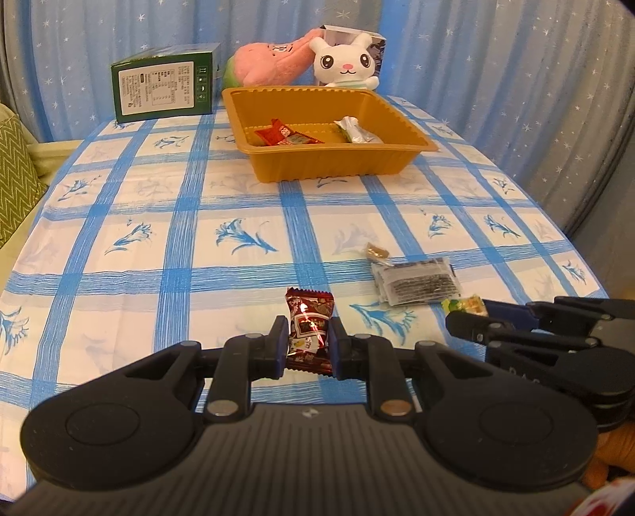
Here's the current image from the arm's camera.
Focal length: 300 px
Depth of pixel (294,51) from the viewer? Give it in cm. 52.4 cm
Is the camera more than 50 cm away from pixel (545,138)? Yes
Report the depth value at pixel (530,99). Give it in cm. 72.0 cm
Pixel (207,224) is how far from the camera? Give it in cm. 29.0 cm
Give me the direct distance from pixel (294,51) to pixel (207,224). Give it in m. 0.465 m
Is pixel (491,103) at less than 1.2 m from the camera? Yes
